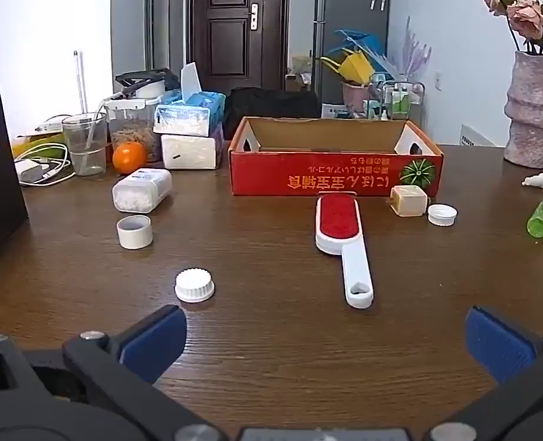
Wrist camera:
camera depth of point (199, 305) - 423 millimetres
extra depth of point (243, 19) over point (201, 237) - 3946 millimetres
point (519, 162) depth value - 792 millimetres
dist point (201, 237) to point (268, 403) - 274 millimetres
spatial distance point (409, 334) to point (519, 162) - 607 millimetres
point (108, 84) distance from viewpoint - 2756 millimetres
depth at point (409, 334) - 377 millimetres
